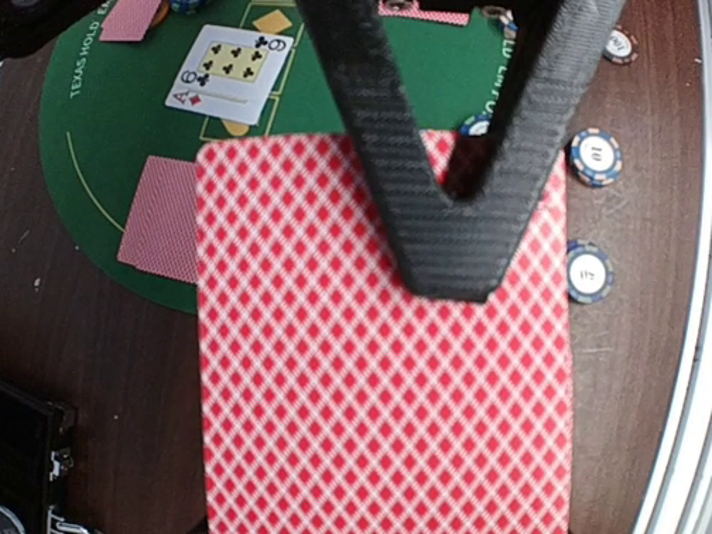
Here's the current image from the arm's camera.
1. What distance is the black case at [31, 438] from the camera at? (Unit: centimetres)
about 31.3 centimetres
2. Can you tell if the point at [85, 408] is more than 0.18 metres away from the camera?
yes
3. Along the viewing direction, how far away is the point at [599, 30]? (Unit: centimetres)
about 5.8 centimetres
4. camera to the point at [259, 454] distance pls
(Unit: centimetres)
about 7.4 centimetres
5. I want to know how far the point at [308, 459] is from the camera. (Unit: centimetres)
about 7.3 centimetres
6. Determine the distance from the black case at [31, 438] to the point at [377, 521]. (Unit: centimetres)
about 37.8 centimetres
